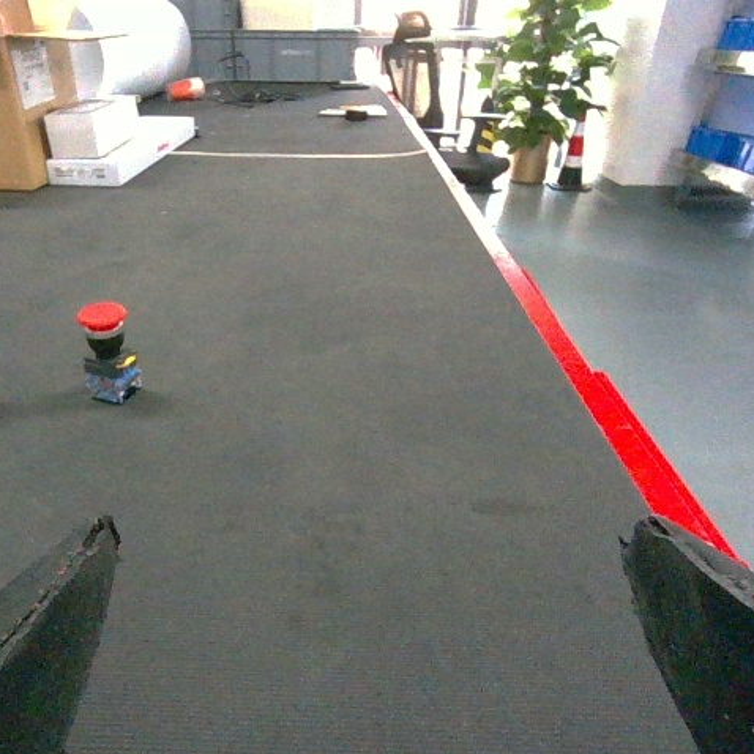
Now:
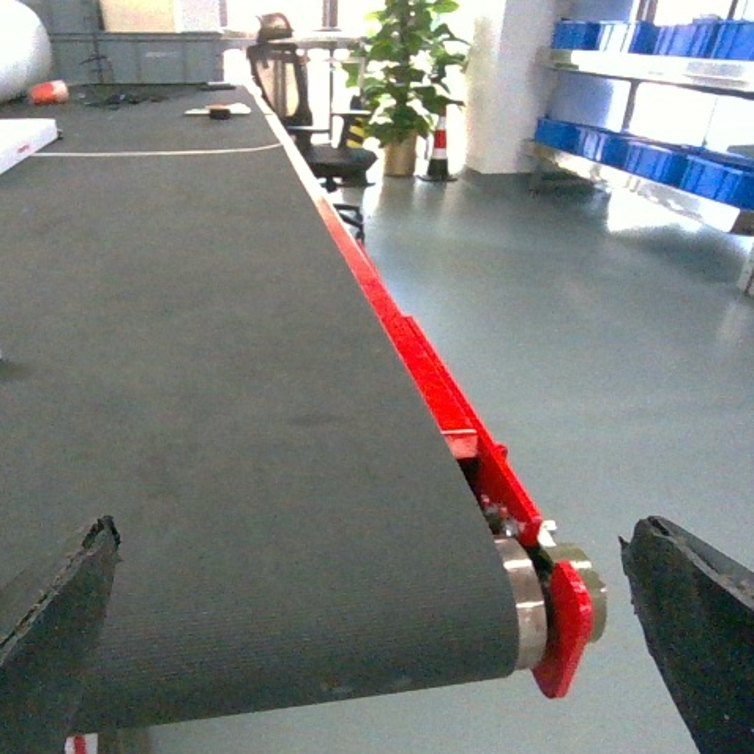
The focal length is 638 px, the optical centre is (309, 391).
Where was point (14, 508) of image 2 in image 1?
[156, 590]
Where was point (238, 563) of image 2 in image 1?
[428, 712]
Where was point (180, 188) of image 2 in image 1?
[321, 196]
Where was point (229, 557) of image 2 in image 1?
[415, 700]
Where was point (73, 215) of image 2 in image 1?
[212, 221]
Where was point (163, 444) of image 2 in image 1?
[323, 520]
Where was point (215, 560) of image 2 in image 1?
[397, 702]
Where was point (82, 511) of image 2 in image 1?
[233, 605]
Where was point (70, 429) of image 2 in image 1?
[216, 488]
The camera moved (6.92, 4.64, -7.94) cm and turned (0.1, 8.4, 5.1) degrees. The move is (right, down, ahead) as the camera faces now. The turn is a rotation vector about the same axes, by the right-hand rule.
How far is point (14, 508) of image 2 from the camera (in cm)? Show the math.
In image 1: (156, 590)
Lens distortion: small
Corrected for the turn = (156, 590) rotated by (-0.1, -8.4, -5.1) degrees = (72, 618)
Shift in y = 618 - 508 = 110 px
Pixels from centre = 618 - 391 = 227 px
Depth = (focal length * move down - pixels from centre * move ahead) / shift = (638 * 4.64 - 227 * (-7.94)) / 110 = (2960.32 - (-1802.38)) / 110 = 4762.7 / 110 = 43.3 cm
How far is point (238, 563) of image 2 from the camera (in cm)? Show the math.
In image 1: (428, 712)
Lens distortion: small
Corrected for the turn = (428, 712) rotated by (-0.1, -8.4, -5.1) degrees = (361, 700)
Shift in y = 700 - 563 = 137 px
Pixels from centre = 700 - 391 = 309 px
Depth = (focal length * move down - pixels from centre * move ahead) / shift = (638 * 4.64 - 309 * (-7.94)) / 137 = (2960.32 - (-2453.46)) / 137 = 5413.78 / 137 = 39.5 cm
